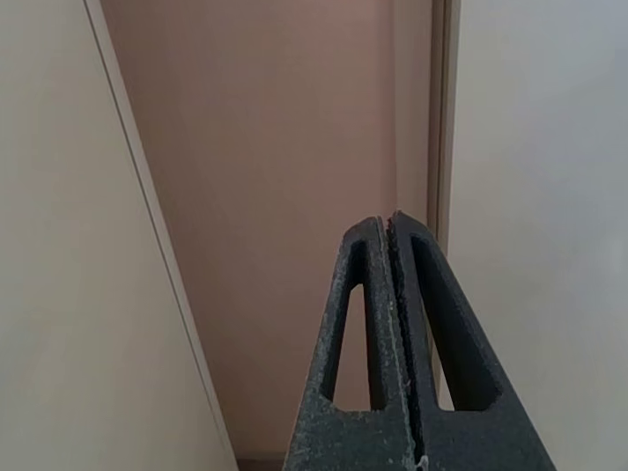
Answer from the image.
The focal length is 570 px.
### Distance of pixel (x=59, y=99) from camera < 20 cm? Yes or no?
No

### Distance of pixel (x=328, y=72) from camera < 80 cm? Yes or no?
Yes

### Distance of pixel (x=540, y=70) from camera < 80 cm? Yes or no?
Yes

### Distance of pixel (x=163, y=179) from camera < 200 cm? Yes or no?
Yes

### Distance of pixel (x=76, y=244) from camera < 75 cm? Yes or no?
Yes

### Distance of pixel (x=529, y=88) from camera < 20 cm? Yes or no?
No

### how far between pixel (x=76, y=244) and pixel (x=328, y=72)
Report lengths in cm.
About 29.3 cm apart.

